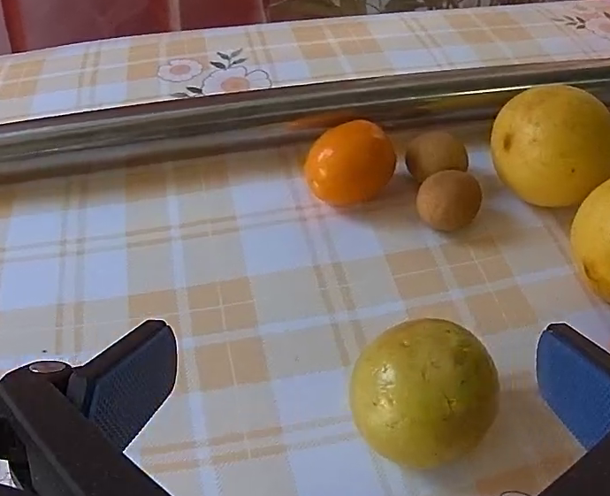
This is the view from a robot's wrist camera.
Along the depth axis, point (382, 87) lies beyond point (463, 416) by 5 inches.
Along the depth axis, point (134, 71) lies beyond point (257, 184) by 3 inches.
Of point (365, 249) and point (596, 276), nearest the camera position is point (596, 276).
From point (257, 184) to point (134, 71) it is 5 inches.
The distance between the lens and point (194, 271) is 11 inches.
